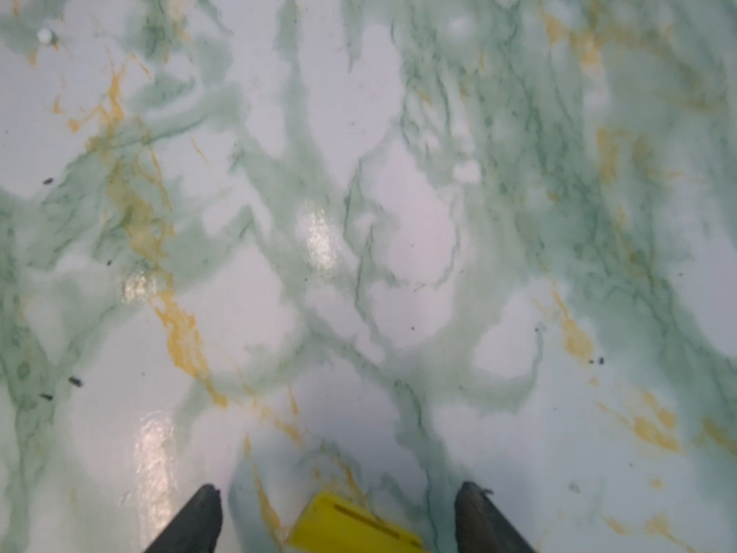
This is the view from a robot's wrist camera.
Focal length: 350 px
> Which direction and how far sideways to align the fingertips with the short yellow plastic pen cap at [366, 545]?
From here, 10 millimeters to the right.
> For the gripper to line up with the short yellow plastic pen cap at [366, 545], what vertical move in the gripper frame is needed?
The short yellow plastic pen cap at [366, 545] is 9 millimeters down.
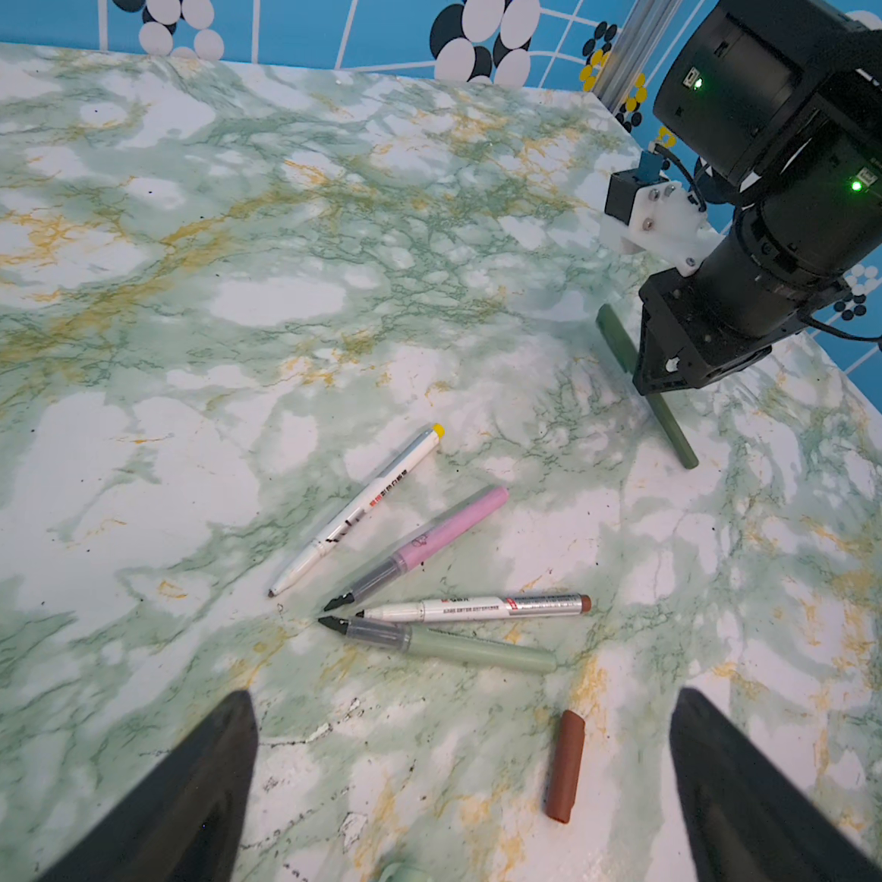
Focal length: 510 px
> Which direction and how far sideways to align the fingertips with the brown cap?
From here, 52 millimeters to the right.
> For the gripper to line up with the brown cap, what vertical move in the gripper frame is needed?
The brown cap is 153 millimeters down.
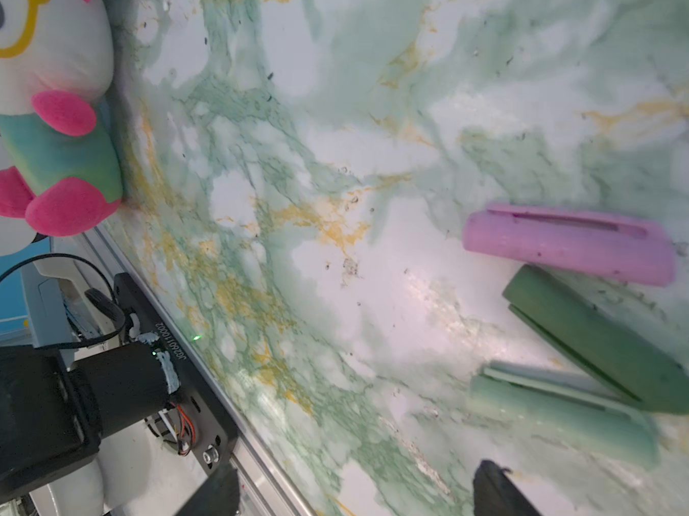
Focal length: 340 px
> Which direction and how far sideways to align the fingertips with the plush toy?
From here, 206 millimeters to the left.
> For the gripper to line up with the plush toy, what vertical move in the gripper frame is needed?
The plush toy is 94 millimeters up.
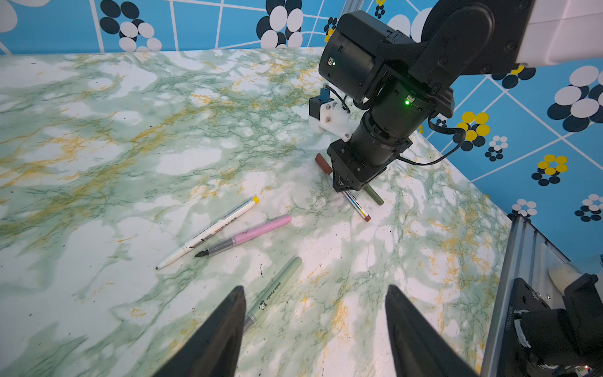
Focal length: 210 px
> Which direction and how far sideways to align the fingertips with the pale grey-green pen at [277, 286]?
From here, 40 millimeters to the left.
